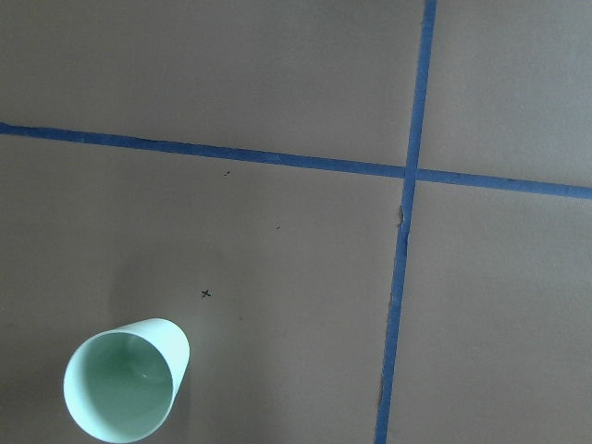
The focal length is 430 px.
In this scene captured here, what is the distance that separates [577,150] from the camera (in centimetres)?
37.3

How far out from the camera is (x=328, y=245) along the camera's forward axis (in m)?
0.37

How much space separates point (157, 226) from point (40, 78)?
6.47 inches

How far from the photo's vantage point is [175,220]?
0.37 metres

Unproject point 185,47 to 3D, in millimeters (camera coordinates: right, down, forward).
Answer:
(-97, -150, 371)

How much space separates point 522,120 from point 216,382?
1.150 ft

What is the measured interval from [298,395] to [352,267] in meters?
0.12

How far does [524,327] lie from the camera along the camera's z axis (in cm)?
37.4

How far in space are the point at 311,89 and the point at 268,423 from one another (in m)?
0.29

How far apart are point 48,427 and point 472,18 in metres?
0.51

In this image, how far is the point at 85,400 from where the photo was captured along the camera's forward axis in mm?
307

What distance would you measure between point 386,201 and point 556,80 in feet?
0.60

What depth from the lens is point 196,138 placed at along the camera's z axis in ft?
1.22

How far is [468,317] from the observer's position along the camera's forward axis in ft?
1.23

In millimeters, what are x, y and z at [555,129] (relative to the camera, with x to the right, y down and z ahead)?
(226, -79, 373)

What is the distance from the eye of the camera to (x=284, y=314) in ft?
1.22

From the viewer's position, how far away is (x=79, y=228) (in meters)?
0.37

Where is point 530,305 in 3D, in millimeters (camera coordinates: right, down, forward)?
(204, 75, 374)
